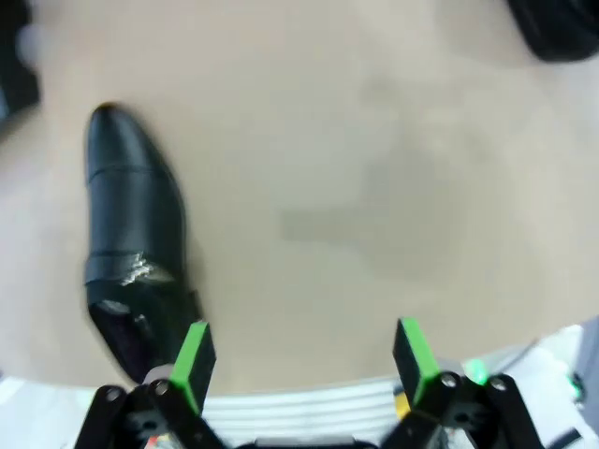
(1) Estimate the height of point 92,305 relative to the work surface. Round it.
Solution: Approx. 10cm
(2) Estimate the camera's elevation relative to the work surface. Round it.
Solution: Approx. 29cm
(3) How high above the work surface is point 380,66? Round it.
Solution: Approx. 0cm
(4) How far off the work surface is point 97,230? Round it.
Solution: Approx. 7cm
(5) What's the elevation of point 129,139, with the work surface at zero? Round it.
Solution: Approx. 3cm
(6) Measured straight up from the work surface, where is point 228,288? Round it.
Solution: Approx. 0cm
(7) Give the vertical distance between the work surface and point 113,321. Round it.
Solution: Approx. 9cm
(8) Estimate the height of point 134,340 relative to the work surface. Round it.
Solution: Approx. 9cm
